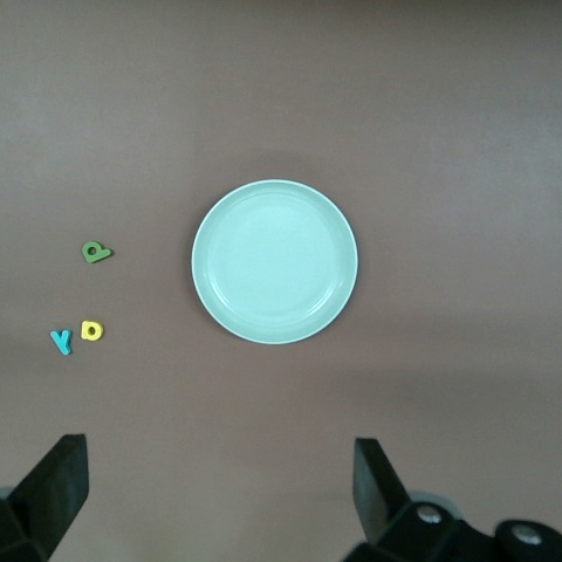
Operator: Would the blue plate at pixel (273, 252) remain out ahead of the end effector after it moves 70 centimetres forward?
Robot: no
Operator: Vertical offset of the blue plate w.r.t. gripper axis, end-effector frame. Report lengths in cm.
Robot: Nudge it 5.1 centimetres up.
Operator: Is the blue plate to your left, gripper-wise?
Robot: no
